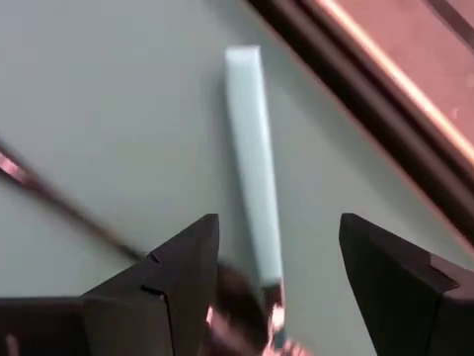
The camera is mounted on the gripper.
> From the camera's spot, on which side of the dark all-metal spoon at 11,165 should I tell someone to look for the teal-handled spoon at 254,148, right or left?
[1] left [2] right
2
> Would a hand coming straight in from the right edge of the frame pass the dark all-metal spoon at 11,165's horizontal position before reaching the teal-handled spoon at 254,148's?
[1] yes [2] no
2
